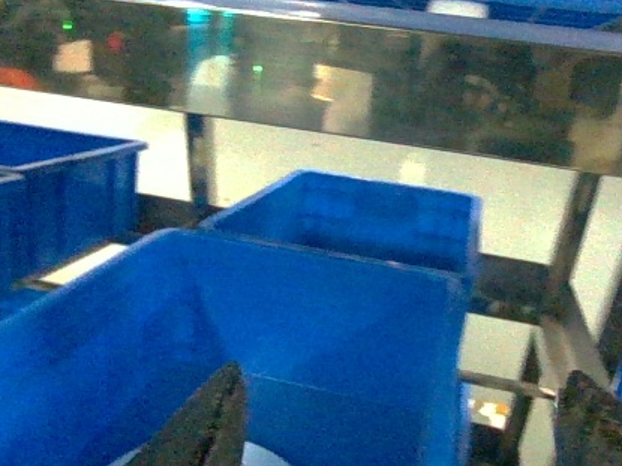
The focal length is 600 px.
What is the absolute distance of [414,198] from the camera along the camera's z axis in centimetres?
104.9

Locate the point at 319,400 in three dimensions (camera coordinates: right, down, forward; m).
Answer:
(0.010, 0.184, 0.652)

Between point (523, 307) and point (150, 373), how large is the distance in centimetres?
60.7

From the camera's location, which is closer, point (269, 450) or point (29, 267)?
point (269, 450)

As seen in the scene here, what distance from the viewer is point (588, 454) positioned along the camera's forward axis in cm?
8.4

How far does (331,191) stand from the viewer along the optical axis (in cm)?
108.4

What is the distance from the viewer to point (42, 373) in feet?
1.556

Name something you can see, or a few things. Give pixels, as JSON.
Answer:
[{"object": "steel shelf beam", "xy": [334, 62]}]

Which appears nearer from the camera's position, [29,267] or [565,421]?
[565,421]

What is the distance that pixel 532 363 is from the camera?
941 millimetres

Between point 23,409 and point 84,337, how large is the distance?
0.264 ft

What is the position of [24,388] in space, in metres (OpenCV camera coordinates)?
(-0.213, 0.117, 0.457)

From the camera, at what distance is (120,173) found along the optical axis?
1125 millimetres

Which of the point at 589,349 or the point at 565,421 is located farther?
the point at 589,349

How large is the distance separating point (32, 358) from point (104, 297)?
0.094 meters

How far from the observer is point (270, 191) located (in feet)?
3.013

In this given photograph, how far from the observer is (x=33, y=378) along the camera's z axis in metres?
0.465

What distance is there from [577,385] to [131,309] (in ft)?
1.801
